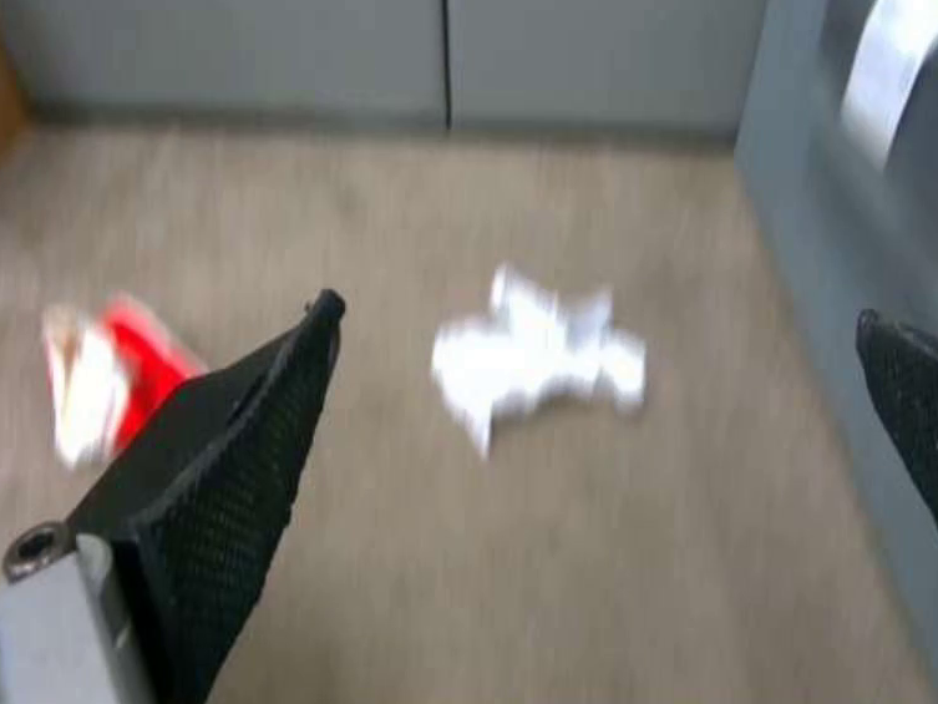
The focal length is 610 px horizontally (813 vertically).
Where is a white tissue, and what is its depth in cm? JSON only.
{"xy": [498, 365], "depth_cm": 56.5}
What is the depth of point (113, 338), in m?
0.530
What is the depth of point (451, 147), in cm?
82.7
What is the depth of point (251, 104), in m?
0.817
